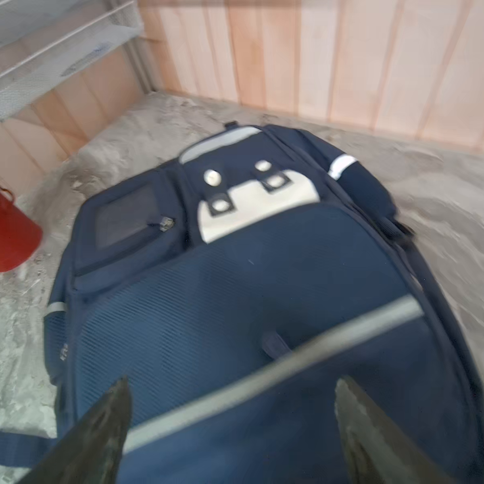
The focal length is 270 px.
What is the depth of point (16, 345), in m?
0.342
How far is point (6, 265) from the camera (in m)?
0.414
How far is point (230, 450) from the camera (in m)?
0.161
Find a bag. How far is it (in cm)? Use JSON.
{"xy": [246, 281], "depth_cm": 20.7}
